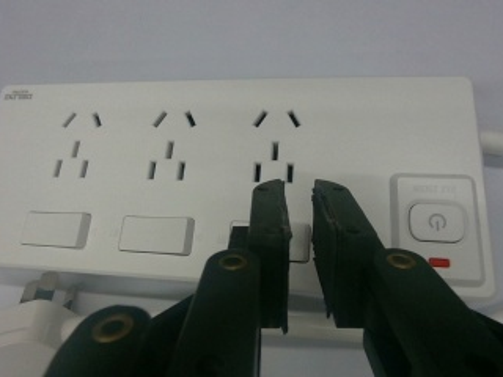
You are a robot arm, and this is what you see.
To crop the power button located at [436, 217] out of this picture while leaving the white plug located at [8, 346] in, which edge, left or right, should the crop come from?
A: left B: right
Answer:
B
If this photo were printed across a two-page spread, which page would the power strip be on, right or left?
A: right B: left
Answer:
B
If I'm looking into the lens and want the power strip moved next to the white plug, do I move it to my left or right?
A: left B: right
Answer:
B
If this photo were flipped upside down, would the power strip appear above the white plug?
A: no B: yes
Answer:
A
